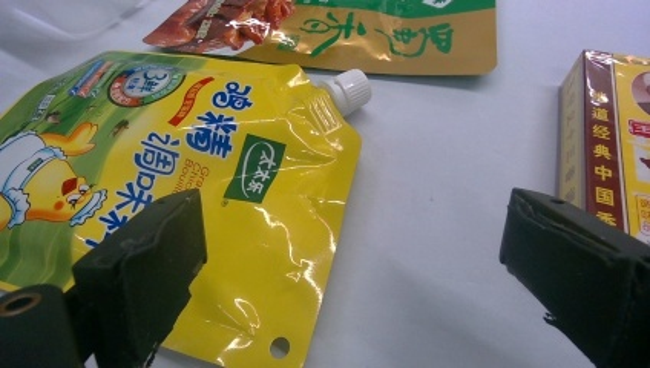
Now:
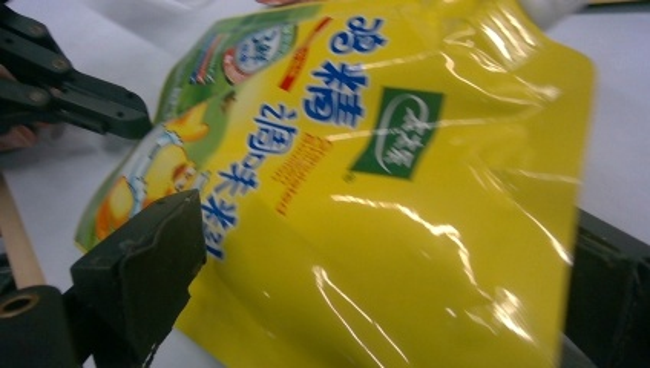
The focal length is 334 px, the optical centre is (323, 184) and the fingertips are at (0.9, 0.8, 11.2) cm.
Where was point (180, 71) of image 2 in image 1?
[57, 82]
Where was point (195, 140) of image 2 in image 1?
[79, 154]
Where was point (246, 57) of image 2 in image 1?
[133, 86]
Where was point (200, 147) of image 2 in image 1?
[84, 160]
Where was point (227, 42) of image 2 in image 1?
[116, 69]
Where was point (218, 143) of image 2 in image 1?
[104, 156]
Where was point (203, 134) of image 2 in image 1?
[89, 149]
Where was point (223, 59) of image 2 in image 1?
[111, 83]
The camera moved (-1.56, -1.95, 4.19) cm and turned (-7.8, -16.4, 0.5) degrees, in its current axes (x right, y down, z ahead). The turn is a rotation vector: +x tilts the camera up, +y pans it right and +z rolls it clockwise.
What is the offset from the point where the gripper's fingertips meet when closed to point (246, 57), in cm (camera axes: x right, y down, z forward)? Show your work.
Same point in image 1: (133, 86)
Lens distortion: small
Corrected for the turn = (133, 86) rotated by (7.8, 16.4, -0.5) degrees = (238, 49)
Shift in x = 238 − 246 = -8 px, too small to triangulate
Depth by eye ≈ 14.5 cm
Right of the camera = (x − centre x) × depth ÷ focal length = (246 − 323) × 14.5 ÷ 334 = -3.3 cm
Down from the camera = (y − centre y) × depth ÷ focal length = (57 − 184) × 14.5 ÷ 334 = -5.5 cm
Offset = (right, down, depth) − fingertips = (-3.3, -5.5, 14.5) − (0.9, 0.8, 11.2) = (-4.2, -6.3, 3.3) cm
Between the fingers? no
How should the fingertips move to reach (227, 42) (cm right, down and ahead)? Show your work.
Same point in image 1: (116, 69)
Lens distortion: small
Corrected for the turn = (116, 69) rotated by (7.8, 16.4, -0.5) degrees = (223, 35)
Shift in y = 35 − 42 = -7 px, too small to triangulate
Depth by eye ≈ 15.8 cm
Right of the camera = (x − centre x) × depth ÷ focal length = (227 − 323) × 15.8 ÷ 334 = -4.5 cm
Down from the camera = (y − centre y) × depth ÷ focal length = (42 − 184) × 15.8 ÷ 334 = -6.7 cm
Offset = (right, down, depth) − fingertips = (-4.5, -6.7, 15.8) − (0.9, 0.8, 11.2) = (-5.4, -7.5, 4.6) cm
Between the fingers? no
